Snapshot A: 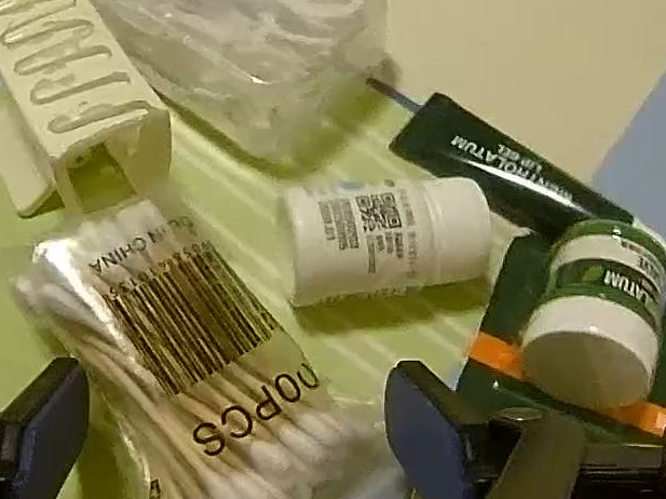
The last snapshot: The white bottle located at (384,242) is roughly 1 inch across.
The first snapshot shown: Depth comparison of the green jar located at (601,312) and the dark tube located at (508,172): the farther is the dark tube.
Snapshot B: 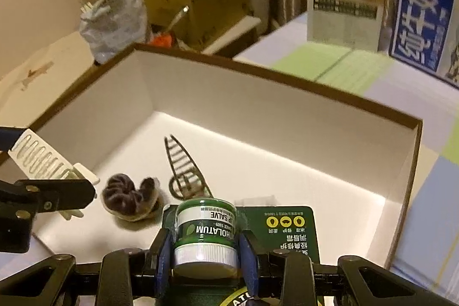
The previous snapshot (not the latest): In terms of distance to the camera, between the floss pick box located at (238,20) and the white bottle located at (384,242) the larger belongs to the floss pick box.
